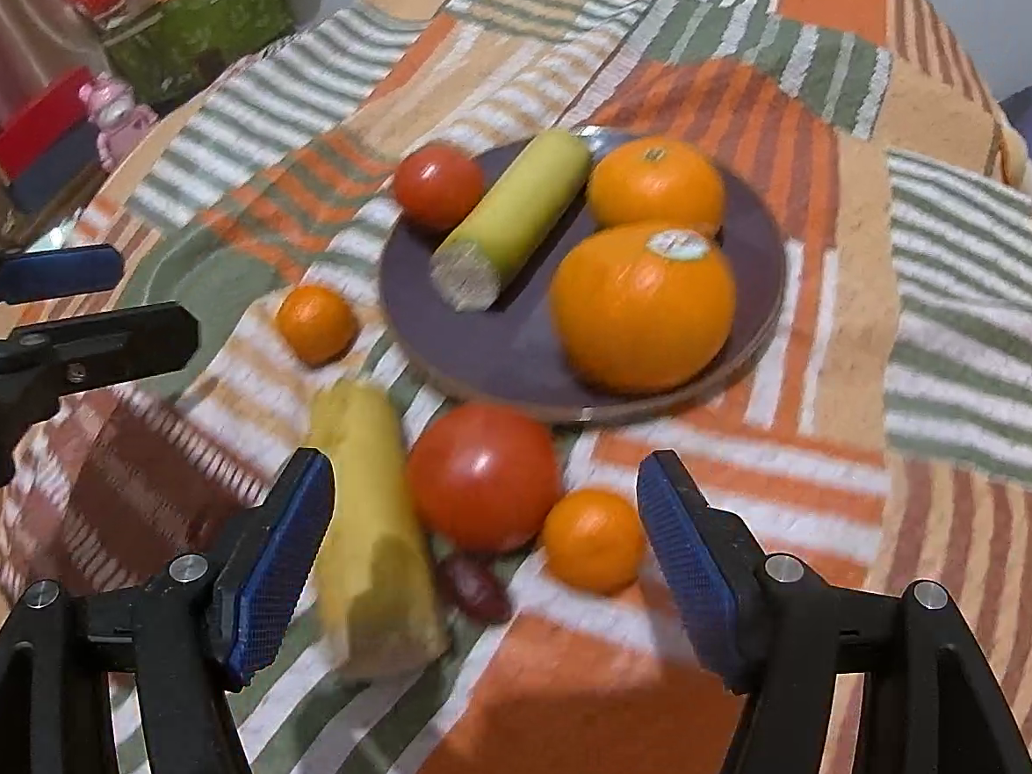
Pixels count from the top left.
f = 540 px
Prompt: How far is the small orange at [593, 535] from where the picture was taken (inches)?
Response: 5.9 in

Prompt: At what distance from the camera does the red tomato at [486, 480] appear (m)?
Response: 0.158 m

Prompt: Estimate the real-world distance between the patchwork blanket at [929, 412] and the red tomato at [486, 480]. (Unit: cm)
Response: 19.4 cm

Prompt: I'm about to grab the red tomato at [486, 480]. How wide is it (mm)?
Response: 47 mm

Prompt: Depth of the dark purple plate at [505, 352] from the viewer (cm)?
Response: 22.9 cm

